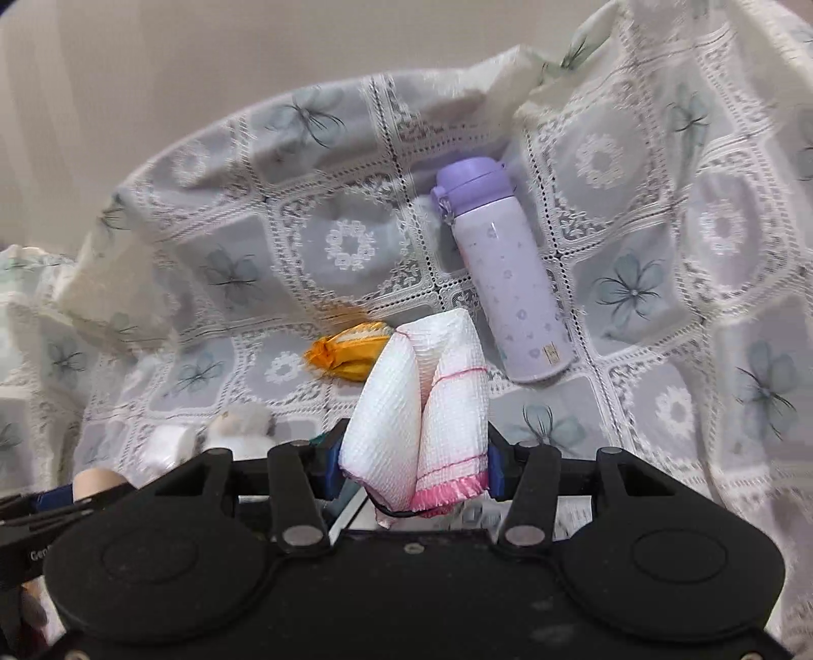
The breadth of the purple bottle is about 0.06 m.
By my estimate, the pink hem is 0.11 m from the camera.
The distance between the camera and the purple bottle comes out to 0.29 m.
